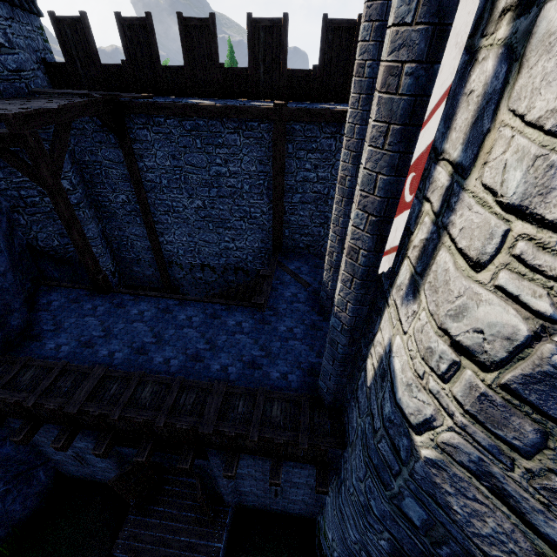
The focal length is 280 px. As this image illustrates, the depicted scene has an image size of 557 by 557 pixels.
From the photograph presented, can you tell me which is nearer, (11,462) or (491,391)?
(491,391)

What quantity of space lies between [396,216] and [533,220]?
1.35 m

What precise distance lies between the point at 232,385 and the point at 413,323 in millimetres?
4888

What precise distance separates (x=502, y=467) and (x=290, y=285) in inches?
301

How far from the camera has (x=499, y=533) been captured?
2363 mm

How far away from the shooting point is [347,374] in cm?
540

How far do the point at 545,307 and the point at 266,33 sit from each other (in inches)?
384

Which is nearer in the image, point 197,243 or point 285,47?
point 285,47

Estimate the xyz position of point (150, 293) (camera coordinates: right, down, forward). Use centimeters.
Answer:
(-412, 49, 893)

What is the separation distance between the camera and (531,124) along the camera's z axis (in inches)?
60.0

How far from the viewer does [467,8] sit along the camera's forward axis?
1792mm

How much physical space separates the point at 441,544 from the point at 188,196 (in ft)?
35.0

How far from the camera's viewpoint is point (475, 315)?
1.97m

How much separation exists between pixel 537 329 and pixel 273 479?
236 inches

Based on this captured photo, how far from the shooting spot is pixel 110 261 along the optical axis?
1151cm

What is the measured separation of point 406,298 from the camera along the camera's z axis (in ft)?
10.2

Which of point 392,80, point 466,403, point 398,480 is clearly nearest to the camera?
point 466,403

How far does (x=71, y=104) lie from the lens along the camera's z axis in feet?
23.2

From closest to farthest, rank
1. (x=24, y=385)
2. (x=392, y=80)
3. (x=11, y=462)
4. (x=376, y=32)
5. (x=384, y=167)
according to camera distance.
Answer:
1. (x=392, y=80)
2. (x=384, y=167)
3. (x=376, y=32)
4. (x=24, y=385)
5. (x=11, y=462)

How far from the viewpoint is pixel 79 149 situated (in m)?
9.72

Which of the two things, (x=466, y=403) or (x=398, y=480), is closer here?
(x=466, y=403)

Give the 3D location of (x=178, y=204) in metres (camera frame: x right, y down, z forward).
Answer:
(-3.77, -2.79, 10.55)

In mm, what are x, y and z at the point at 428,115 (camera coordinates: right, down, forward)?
(1215, -1321, 2254)
